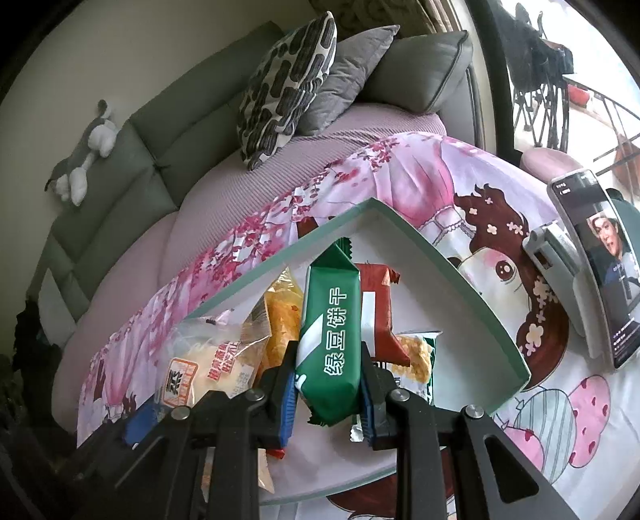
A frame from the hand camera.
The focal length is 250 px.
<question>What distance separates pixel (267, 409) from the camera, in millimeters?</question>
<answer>About 71 mm.</answer>
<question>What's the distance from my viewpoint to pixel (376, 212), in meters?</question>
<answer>About 0.266 m.</answer>
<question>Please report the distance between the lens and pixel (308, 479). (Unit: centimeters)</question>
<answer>About 13.3 cm.</answer>
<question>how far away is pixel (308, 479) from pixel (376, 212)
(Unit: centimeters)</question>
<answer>About 26.6 cm.</answer>
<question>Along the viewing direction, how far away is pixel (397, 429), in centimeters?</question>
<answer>About 6.1 cm.</answer>
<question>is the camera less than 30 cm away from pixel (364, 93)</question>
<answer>No.</answer>
